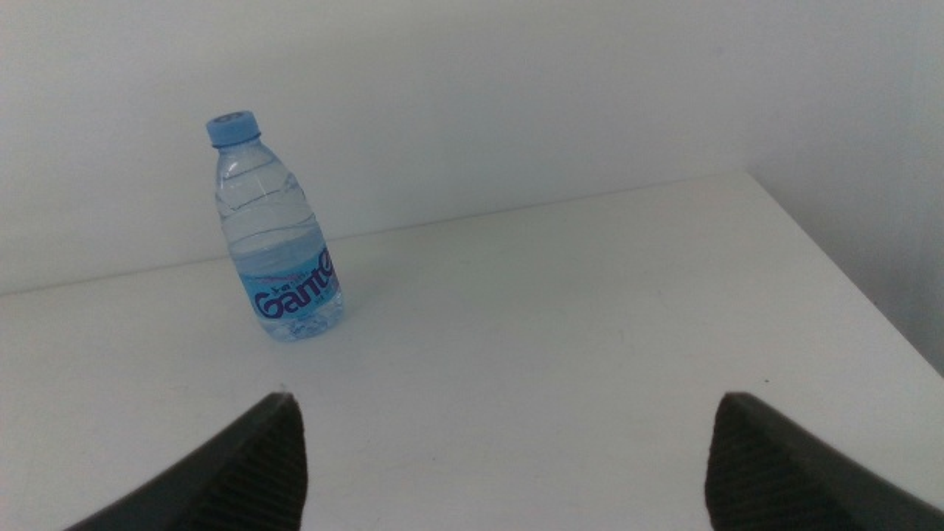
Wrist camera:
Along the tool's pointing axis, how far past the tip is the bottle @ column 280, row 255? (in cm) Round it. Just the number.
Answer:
34
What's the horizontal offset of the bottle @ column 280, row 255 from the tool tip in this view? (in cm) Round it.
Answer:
left by 14
